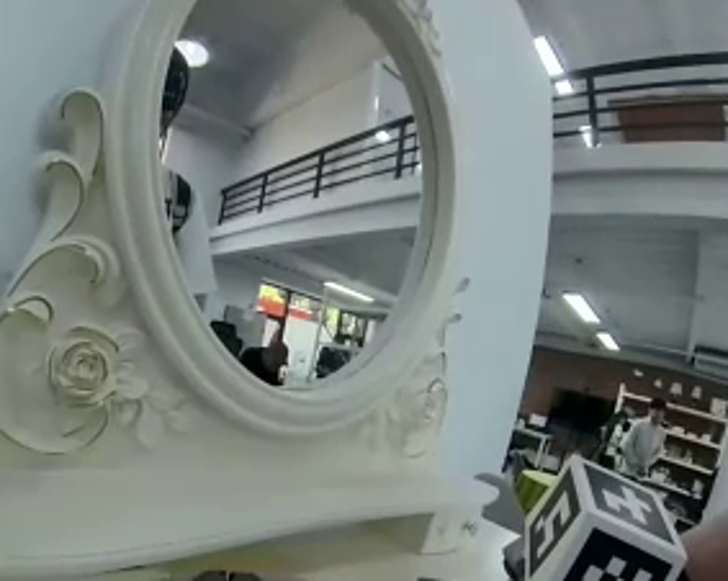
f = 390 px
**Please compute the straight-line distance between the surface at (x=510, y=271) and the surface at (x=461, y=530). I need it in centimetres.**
approximately 61.9 centimetres

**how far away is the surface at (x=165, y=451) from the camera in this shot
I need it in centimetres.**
approximately 31.4 centimetres

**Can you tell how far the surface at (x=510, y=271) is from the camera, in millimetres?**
approximately 969 millimetres

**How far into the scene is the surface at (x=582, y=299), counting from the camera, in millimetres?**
approximately 4787 millimetres

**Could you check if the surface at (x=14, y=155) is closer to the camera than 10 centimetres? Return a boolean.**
false

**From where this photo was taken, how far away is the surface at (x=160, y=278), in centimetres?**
approximately 30.3 centimetres

